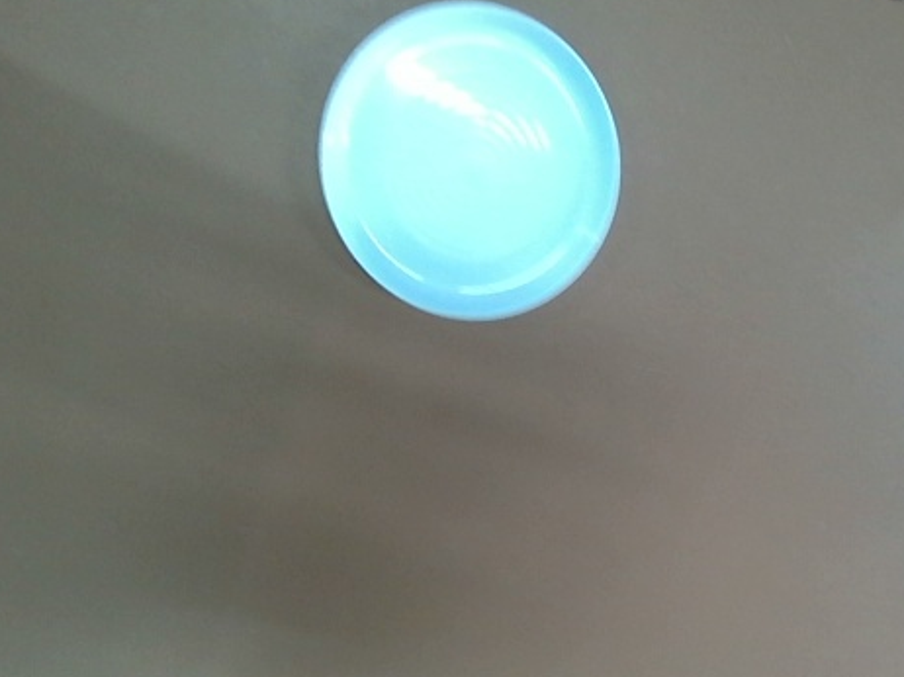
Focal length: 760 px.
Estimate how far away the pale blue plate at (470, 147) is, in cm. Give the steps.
Physical span ~ 19.0 cm
Edge pixels: (358, 48), (580, 271)
Span in the image = sqrt((580 - 358)**2 + (271 - 48)**2) = 315 px
Depth = focal length * physical span / span in the image = 760 * 19.0 / 315 = 45.8 cm
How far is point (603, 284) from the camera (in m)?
0.528
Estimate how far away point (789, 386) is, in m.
0.583
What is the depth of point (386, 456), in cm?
54.7
